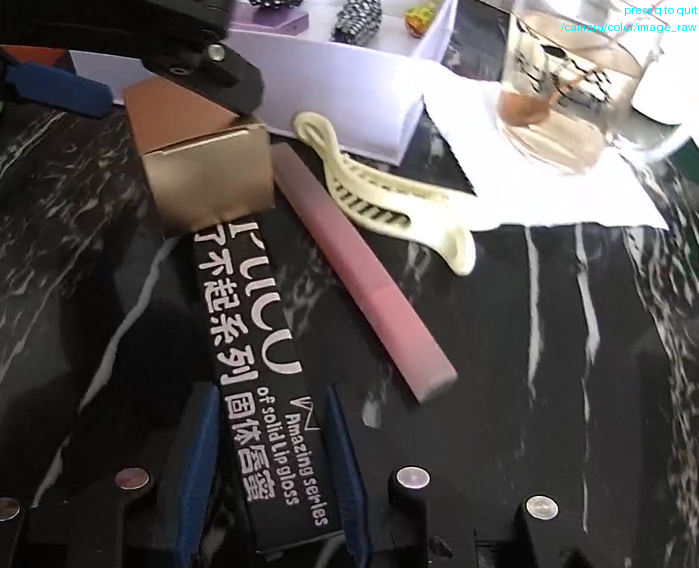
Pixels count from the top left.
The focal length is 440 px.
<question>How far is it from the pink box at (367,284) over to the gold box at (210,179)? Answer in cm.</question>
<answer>6.7 cm</answer>
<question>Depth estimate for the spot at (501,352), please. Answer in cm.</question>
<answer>15.7 cm</answer>
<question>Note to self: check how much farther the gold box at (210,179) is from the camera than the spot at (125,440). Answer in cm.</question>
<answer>2.3 cm</answer>
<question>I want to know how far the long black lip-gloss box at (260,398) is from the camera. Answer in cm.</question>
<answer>12.8 cm</answer>
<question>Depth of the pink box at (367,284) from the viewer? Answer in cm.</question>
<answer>15.3 cm</answer>
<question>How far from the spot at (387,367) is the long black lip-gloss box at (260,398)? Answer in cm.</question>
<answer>4.6 cm</answer>
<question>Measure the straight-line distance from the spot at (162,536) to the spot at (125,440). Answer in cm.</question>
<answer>7.4 cm</answer>
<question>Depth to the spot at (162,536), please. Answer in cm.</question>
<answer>6.2 cm</answer>
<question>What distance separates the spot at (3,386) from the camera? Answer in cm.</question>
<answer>12.4 cm</answer>
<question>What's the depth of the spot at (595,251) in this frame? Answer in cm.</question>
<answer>19.4 cm</answer>
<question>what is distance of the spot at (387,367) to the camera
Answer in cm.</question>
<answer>15.0 cm</answer>
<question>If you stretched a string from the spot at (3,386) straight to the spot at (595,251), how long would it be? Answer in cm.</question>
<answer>27.1 cm</answer>
